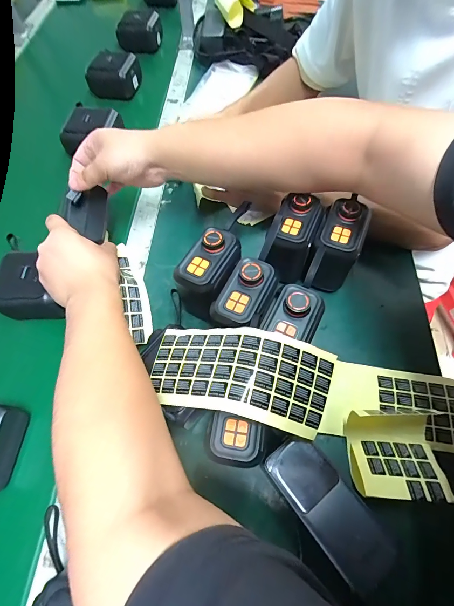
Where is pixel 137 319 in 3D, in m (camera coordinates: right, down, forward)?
(-0.116, 0.022, 0.394)

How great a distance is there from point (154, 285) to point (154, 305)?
1.24 inches

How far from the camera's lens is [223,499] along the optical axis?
1.055 feet

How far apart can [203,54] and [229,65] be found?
70 mm

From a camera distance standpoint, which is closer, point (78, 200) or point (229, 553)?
point (229, 553)

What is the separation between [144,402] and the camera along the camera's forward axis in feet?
0.804

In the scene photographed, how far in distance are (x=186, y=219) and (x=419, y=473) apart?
1.509ft

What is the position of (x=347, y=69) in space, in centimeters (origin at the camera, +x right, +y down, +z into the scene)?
(21.1, -40.6, 54.2)

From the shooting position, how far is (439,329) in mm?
1154

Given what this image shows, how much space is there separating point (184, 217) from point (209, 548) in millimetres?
459

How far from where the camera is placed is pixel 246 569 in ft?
0.445

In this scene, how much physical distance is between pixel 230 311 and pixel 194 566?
0.218 metres

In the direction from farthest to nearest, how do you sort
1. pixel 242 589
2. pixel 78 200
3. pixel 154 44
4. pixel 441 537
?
pixel 154 44 > pixel 78 200 > pixel 441 537 > pixel 242 589

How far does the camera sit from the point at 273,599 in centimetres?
12.4

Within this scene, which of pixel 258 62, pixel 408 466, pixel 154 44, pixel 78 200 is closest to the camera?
pixel 408 466

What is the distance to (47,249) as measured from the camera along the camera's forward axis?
0.346 meters

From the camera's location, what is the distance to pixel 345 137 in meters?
0.292

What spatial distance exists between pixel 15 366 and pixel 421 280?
2.242 feet

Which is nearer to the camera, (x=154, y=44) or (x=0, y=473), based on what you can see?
(x=0, y=473)

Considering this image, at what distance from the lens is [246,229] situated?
0.496 meters

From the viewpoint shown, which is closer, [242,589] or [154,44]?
[242,589]

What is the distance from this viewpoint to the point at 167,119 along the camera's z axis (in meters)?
0.630

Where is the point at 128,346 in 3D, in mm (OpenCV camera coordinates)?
(-93, 41, 287)
